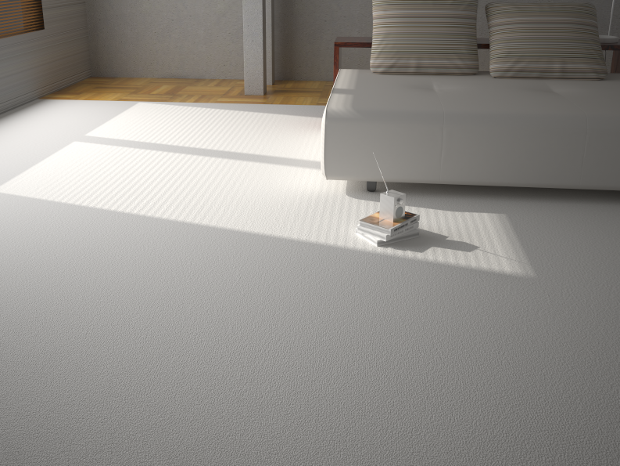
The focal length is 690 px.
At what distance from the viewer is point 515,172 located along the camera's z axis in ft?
13.0

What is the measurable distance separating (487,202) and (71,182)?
2548 mm

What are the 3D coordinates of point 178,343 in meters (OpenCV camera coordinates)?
(-0.48, 0.40, 2.57)

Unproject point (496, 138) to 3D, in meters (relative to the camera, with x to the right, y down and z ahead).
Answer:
(1.05, -0.53, 3.90)

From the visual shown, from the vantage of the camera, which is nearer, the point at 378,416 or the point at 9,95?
the point at 378,416

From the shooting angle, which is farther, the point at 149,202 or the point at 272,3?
the point at 272,3

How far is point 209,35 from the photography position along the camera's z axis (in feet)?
25.5

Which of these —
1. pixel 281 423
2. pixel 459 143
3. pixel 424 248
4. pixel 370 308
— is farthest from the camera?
pixel 459 143

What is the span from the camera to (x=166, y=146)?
5.14 m

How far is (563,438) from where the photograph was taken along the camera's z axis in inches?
83.6

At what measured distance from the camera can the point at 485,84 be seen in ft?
15.4

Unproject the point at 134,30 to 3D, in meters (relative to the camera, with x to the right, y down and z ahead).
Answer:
(-2.05, -2.35, 7.82)

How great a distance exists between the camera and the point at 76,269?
3139 mm

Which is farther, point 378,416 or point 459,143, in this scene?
point 459,143

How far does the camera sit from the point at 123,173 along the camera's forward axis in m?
4.49

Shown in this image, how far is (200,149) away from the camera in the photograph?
5.06m

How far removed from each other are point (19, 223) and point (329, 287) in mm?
1786

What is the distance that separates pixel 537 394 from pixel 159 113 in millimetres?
4670

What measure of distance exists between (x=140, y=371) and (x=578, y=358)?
1.53 m

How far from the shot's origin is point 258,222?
3706mm

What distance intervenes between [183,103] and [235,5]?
170cm

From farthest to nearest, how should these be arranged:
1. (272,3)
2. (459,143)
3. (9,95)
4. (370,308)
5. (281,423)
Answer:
1. (272,3)
2. (9,95)
3. (459,143)
4. (370,308)
5. (281,423)

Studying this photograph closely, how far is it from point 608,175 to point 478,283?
138cm
